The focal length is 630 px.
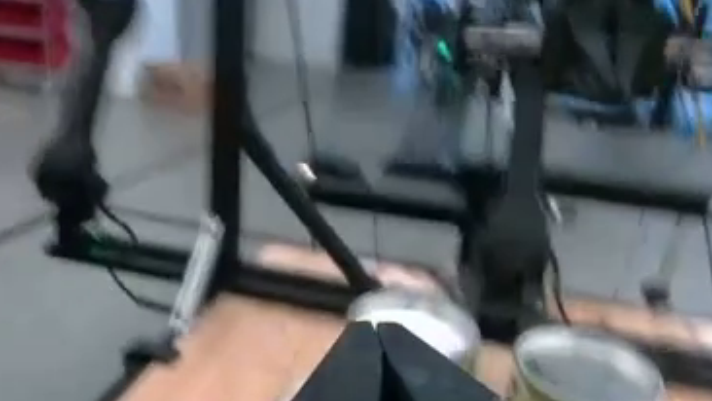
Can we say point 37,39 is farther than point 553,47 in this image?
Yes

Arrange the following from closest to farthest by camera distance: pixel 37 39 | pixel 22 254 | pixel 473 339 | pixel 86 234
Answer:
pixel 473 339 → pixel 86 234 → pixel 22 254 → pixel 37 39

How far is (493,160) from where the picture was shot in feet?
3.649

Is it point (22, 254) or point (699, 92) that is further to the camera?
point (22, 254)

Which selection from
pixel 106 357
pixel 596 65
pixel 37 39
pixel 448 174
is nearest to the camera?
pixel 596 65

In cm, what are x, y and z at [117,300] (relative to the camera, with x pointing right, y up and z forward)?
(-94.5, -39.7, 243.9)

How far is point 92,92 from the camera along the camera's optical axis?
2.849 ft

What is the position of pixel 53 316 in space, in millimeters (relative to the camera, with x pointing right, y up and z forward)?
(-1134, -434, 2286)

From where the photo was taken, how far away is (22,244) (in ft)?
9.259

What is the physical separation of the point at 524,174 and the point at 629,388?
0.446m

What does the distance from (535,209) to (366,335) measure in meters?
0.661

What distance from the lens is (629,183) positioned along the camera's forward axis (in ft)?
3.394

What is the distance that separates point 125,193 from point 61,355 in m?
1.629

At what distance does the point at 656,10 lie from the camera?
15.90 inches

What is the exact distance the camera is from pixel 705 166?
115.7cm

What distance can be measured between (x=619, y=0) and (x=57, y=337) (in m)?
2.210

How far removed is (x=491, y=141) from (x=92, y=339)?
1.642 m

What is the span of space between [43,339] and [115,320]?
25.8 cm

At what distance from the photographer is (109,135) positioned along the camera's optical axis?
466.4cm

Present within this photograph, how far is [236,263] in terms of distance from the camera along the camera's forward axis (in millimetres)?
823

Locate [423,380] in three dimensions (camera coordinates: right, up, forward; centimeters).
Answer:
(0.9, -2.4, 8.2)

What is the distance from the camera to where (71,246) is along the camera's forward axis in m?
0.884

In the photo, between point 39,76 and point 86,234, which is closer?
point 86,234
